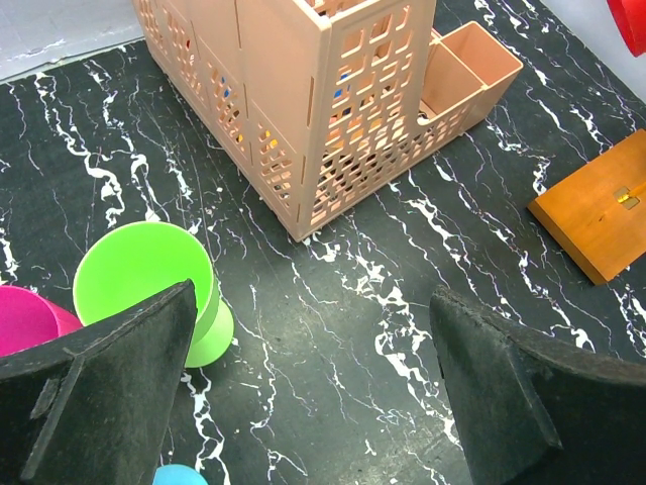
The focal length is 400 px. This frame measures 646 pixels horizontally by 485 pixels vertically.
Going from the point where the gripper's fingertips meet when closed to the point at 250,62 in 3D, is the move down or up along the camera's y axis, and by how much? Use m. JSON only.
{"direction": "up", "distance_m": 0.145}

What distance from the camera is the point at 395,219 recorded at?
18.01 inches

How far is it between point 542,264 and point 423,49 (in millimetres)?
309

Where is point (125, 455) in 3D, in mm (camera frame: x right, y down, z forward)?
(-46, 51, 95)

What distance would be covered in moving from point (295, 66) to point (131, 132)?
12.65 inches

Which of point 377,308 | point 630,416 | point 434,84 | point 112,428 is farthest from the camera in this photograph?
point 434,84

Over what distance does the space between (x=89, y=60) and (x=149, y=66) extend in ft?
0.250

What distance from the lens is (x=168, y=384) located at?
0.121m

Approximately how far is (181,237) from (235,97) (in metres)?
0.152

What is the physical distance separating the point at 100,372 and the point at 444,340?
10.0 centimetres

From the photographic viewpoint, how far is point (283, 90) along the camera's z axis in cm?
25.6

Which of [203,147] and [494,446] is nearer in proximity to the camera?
[494,446]

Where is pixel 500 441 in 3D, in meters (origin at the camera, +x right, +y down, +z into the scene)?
(0.043, 0.045, 0.090)

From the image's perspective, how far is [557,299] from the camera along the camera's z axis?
0.440 metres

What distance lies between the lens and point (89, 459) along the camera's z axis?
0.264 feet

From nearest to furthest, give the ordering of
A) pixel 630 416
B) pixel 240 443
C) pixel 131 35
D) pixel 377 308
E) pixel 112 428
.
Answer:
pixel 630 416
pixel 112 428
pixel 240 443
pixel 377 308
pixel 131 35

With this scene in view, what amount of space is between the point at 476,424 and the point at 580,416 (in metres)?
0.045

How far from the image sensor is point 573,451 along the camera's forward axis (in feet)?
0.215

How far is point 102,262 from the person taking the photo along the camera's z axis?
252 mm

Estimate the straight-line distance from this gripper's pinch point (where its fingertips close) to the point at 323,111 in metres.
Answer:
0.143

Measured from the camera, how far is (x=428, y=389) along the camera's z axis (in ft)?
1.285

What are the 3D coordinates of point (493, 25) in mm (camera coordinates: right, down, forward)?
(269, -333, 593)

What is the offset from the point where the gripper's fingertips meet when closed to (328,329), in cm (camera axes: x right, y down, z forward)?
(1.5, 6.7, 25.5)

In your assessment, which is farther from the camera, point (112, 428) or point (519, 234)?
point (519, 234)

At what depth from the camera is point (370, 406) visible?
15.01 inches

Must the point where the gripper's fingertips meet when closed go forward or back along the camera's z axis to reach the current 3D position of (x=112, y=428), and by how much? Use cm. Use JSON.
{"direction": "back", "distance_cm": 6.0}

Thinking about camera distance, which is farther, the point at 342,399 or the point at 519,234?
the point at 519,234
